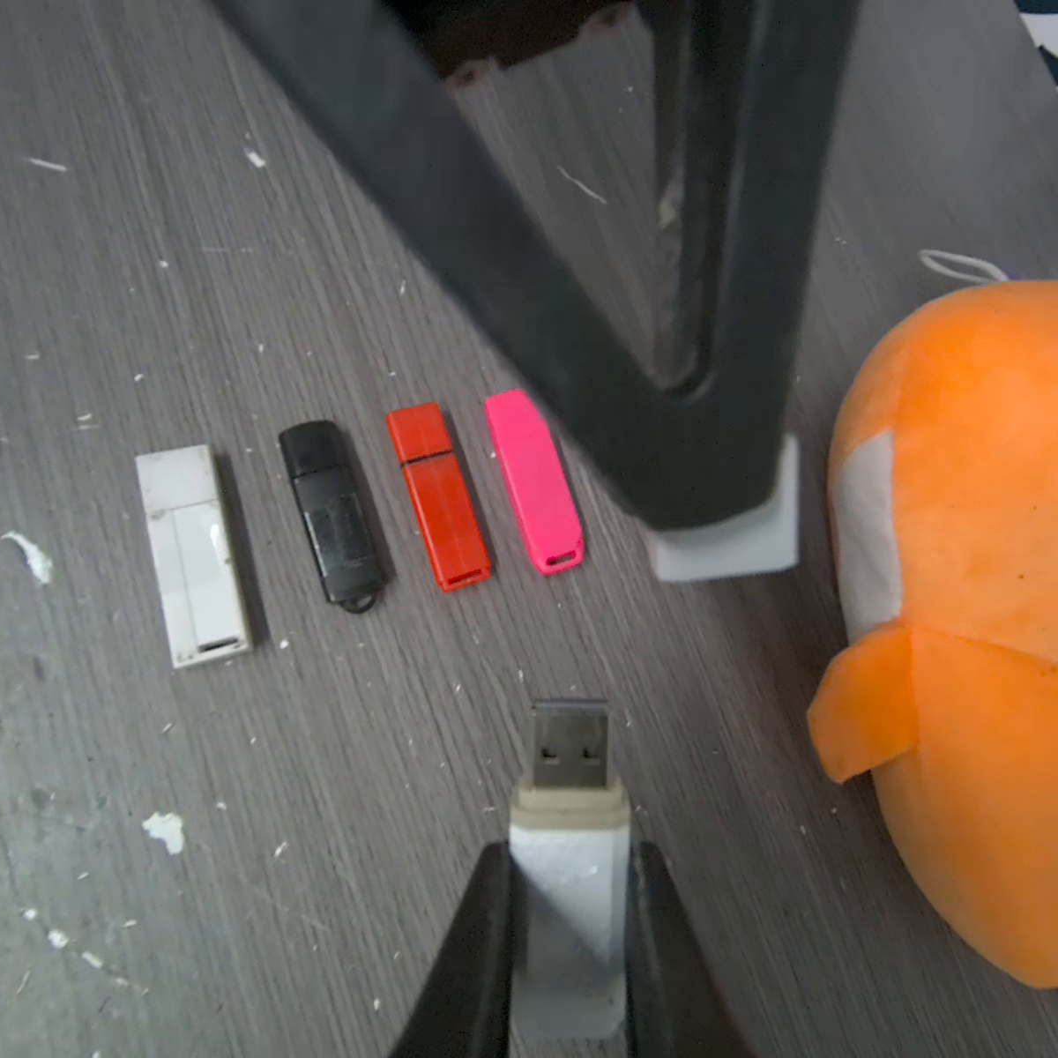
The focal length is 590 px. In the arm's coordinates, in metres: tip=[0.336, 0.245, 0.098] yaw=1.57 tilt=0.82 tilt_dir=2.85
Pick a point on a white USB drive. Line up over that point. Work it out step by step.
White USB drive: pixel (568, 814)
Going straight down, the gripper lands at: (579, 872)
Gap right in the picture ≈ -0.004 m
Gap up in the picture ≈ 0.009 m
Picture right, in the arm's axes = (cos(yaw), sin(yaw)) = (cos(1.57), sin(1.57)) = (0.001, 1.000)
Picture up, in the arm's axes = (-sin(yaw), cos(yaw)) = (-1.000, 0.001)
Move = gap right × picture right + gap up × picture up = -0.004 × (0.001, 1.000) + 0.009 × (-1.000, 0.001) = (-0.009, -0.004) m
Target = tip + move = (0.336, 0.245) + (-0.009, -0.004) = (0.327, 0.241) m
Distance to move = √((-0.009)² + (-0.004)²) = 0.010 m
Lined up already (within 0.02 m)? 0.010 < 0.02, so yes
